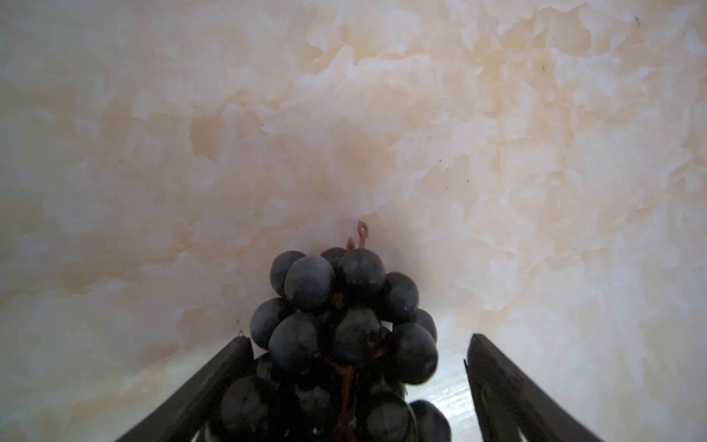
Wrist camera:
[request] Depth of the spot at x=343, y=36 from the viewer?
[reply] 12.0 centimeters.
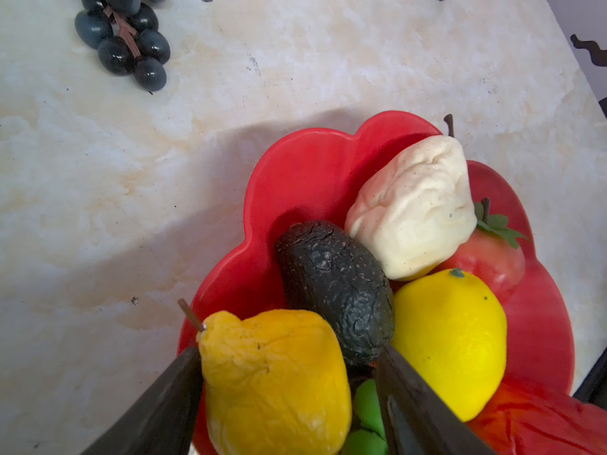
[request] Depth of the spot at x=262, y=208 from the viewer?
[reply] 12.8 centimeters.
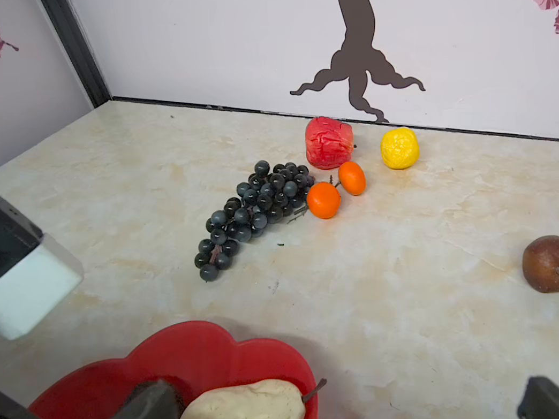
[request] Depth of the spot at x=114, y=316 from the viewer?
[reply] 41.5 centimeters.
